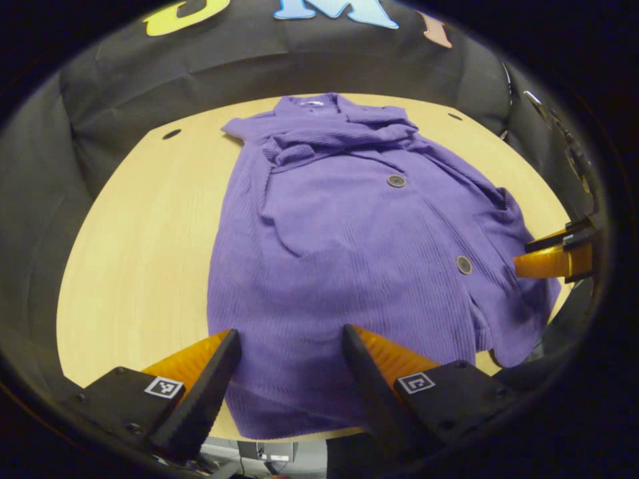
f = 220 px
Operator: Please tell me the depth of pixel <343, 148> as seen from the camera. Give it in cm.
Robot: 26.2 cm, roughly.
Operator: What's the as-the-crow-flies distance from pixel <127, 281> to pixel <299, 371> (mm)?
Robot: About 222 mm, straight-line.
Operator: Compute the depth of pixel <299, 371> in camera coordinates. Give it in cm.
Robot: The depth is 12.5 cm.
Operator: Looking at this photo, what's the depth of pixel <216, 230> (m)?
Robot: Its depth is about 0.211 m.
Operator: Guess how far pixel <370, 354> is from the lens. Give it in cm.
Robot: 10.5 cm from the camera.
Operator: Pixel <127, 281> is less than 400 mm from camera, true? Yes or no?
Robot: Yes
